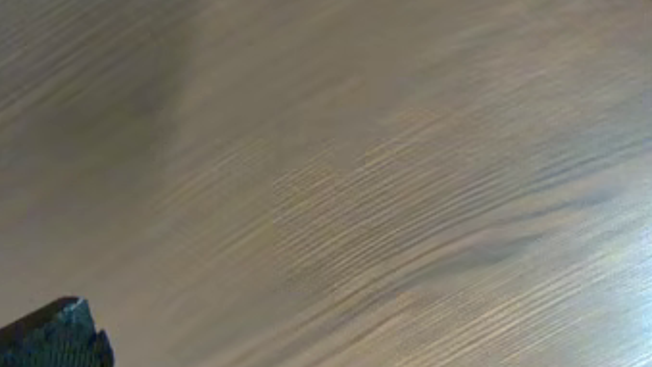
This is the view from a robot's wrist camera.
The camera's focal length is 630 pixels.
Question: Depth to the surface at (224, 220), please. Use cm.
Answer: approx. 30.2 cm

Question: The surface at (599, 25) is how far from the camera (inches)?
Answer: approx. 10.5 in

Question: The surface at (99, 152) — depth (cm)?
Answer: approx. 31.0 cm

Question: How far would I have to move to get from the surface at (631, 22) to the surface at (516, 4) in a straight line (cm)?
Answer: approx. 5.2 cm

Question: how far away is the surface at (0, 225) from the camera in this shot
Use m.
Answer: approx. 0.320 m

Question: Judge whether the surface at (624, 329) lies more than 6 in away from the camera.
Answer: yes

